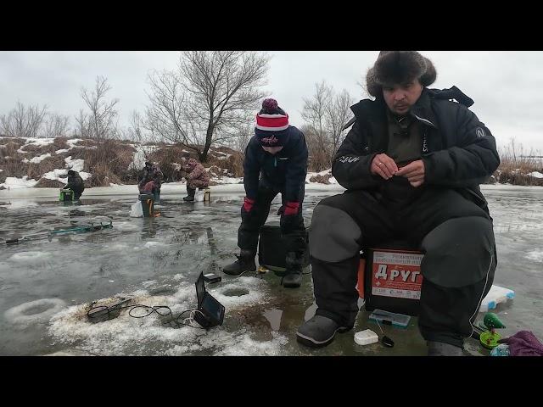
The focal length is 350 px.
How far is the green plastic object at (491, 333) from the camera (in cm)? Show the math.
Edges: (496, 315), (485, 348)
Physical size ≈ 19.1 cm
Size in pixels = √((496 - 485)² + (348 - 315)²) = 35 px
Distance from the camera = focal length · physical size / size in pixels = 350 · 19.1 / 35 = 191.0 cm
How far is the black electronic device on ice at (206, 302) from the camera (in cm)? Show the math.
Edges: (202, 272), (200, 326)
Physical size ≈ 32.6 cm
Size in pixels = √((202 - 200)² + (326 - 272)²) = 54 px
Distance from the camera = focal length · physical size / size in pixels = 350 · 32.6 / 54 = 211.3 cm
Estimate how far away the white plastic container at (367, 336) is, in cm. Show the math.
Edges: (354, 341), (377, 335)
Physical size ≈ 13.5 cm
Size in pixels = √((377 - 354)² + (341 - 335)²) = 24 px
Distance from the camera = focal length · physical size / size in pixels = 350 · 13.5 / 24 = 196.9 cm
